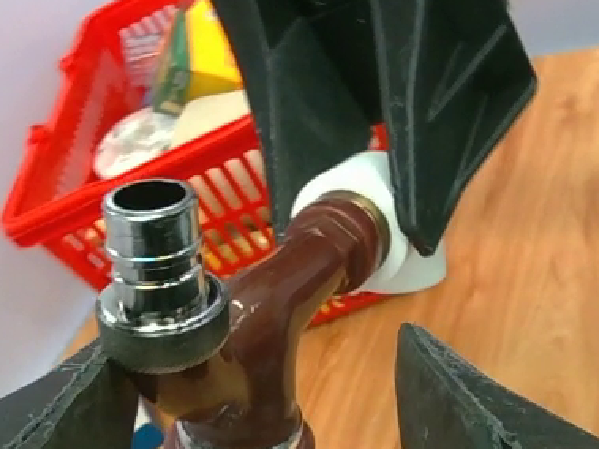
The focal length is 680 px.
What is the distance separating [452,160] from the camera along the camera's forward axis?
209 millimetres

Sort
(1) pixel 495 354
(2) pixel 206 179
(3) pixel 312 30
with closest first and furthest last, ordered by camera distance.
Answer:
1. (3) pixel 312 30
2. (2) pixel 206 179
3. (1) pixel 495 354

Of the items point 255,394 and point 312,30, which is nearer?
point 255,394

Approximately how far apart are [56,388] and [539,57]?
0.792m

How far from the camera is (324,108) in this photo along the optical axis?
0.804 ft

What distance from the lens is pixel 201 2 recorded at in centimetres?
64.3

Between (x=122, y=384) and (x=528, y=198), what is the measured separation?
57.2 centimetres

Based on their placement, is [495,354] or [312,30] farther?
[495,354]

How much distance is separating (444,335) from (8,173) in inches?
20.21

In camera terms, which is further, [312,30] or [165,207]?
[312,30]

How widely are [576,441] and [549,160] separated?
2.021ft

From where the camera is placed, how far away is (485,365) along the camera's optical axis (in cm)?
52.5

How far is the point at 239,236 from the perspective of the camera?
0.549 metres

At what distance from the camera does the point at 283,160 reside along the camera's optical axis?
22.4 centimetres

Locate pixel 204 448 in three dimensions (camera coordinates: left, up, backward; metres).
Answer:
(0.021, -0.048, -0.145)

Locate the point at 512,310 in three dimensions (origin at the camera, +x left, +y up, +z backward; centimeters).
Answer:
(-17.1, -6.9, -55.2)

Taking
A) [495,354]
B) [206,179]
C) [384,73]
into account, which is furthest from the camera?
[495,354]

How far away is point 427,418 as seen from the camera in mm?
118

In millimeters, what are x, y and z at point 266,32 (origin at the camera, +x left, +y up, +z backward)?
(11, 63, -229)

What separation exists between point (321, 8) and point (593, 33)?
2.269ft

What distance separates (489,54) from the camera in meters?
0.220

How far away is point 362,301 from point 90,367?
50.8 centimetres

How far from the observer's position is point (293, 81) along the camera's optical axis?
23.4cm
